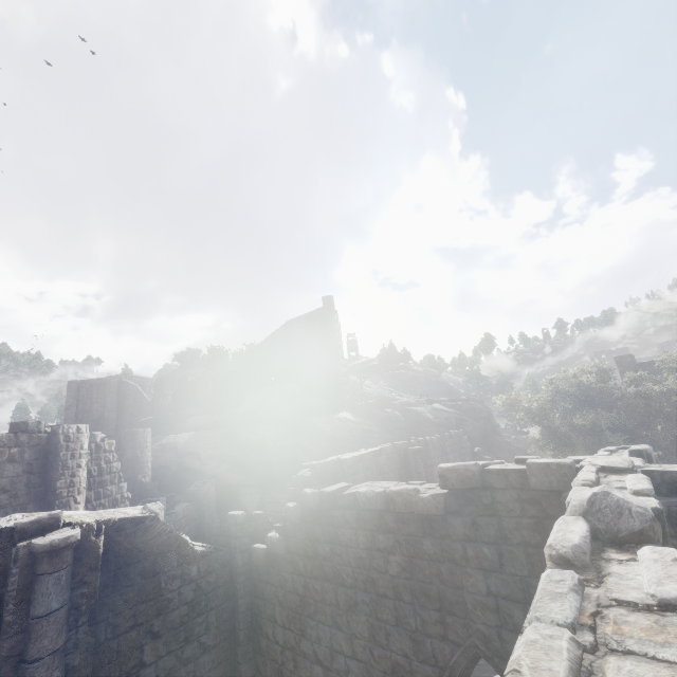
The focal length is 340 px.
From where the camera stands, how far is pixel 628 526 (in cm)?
242

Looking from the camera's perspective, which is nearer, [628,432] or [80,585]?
[80,585]

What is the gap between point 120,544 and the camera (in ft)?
25.5

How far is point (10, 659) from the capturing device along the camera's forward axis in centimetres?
590

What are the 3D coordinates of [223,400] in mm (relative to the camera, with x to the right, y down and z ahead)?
(-12355, 6661, 36438)

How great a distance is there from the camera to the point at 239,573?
30.8ft

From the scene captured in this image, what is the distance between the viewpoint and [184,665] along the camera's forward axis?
807 cm

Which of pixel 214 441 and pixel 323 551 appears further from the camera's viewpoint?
pixel 214 441

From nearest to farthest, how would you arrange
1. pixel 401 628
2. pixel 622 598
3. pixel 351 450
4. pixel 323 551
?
pixel 622 598 < pixel 401 628 < pixel 323 551 < pixel 351 450

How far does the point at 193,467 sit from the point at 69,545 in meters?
20.3

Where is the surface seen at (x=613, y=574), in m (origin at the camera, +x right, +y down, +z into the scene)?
(1.66, 1.43, 2.04)

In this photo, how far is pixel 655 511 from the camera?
8.74 feet

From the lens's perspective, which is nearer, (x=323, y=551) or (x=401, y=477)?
(x=323, y=551)

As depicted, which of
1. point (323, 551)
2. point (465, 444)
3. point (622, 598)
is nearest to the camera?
point (622, 598)

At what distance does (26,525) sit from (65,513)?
998 mm

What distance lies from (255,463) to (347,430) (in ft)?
25.4

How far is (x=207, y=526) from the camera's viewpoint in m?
21.2

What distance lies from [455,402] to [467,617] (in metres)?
34.3

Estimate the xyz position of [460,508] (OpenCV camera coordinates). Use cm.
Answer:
(218, 303, 605)

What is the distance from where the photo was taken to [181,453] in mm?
26297

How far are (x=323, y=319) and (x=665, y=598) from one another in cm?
3654

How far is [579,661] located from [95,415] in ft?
149

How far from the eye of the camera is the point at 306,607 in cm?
807
